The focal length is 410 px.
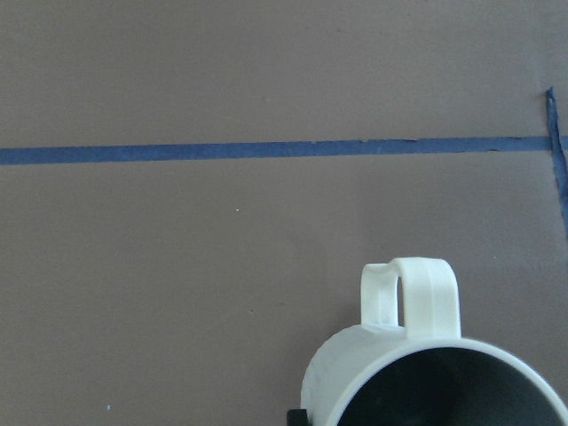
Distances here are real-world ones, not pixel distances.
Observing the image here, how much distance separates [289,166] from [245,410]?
5.58 inches

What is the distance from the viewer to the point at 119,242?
235 mm

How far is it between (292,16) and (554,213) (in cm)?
21.3

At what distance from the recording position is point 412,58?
0.27 meters

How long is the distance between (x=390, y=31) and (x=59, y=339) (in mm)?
275

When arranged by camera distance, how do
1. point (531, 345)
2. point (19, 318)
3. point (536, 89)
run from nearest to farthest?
point (19, 318) → point (531, 345) → point (536, 89)

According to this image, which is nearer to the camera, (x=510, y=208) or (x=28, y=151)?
(x=28, y=151)

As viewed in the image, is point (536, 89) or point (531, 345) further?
point (536, 89)

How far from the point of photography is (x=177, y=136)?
248mm

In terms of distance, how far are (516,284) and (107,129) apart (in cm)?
26.7

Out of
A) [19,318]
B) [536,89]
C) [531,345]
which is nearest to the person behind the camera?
[19,318]

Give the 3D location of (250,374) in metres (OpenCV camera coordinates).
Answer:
(-0.019, 0.088, 0.230)

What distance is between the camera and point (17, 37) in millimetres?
247

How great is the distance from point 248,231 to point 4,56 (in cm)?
17.9

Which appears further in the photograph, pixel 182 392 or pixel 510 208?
pixel 510 208

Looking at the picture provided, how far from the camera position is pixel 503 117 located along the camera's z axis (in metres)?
0.27

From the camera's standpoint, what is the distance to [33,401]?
8.53 inches

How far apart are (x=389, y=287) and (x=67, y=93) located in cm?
21.8

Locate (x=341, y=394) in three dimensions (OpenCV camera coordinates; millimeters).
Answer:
(23, 72, 165)

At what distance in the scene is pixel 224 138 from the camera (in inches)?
9.88

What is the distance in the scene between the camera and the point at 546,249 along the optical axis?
262mm

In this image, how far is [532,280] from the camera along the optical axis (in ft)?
0.85

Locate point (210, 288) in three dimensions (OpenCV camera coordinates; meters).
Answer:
(-0.042, 0.042, 0.236)
